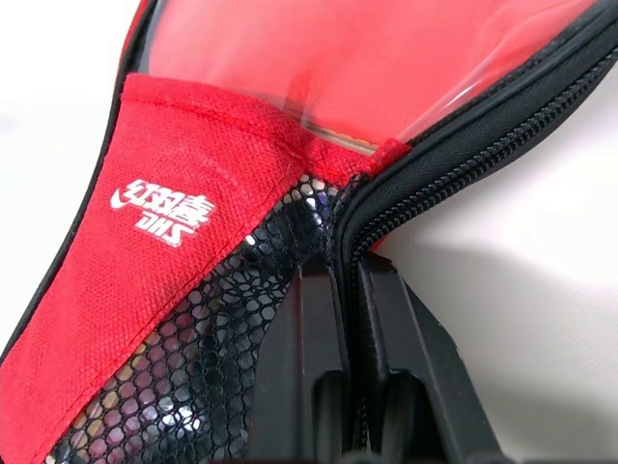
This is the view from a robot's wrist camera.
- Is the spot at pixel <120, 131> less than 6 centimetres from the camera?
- No
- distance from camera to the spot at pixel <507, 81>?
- ~7.6 centimetres
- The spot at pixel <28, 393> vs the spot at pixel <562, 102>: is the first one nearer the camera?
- No
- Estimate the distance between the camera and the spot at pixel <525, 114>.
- ~7.7 centimetres
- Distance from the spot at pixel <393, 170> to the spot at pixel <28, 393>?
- ~11.8 centimetres
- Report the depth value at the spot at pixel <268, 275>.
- ~9.6 centimetres
